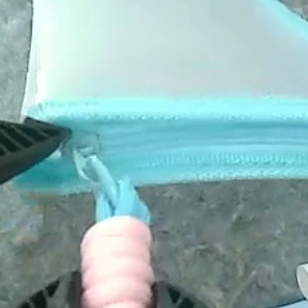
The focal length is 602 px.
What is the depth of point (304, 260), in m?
0.34
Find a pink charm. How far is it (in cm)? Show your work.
Location: (119, 262)
Opposite edges: (81, 296), (151, 298)
Size in the image = √((151 − 81)² + (298 − 296)²) = 70 px
Real size ≈ 1.5 cm
Depth = focal length × real size ÷ size in the image = 602 × 1.5 ÷ 70 = 12.9 cm
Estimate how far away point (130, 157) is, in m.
0.20
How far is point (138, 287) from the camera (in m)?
0.13
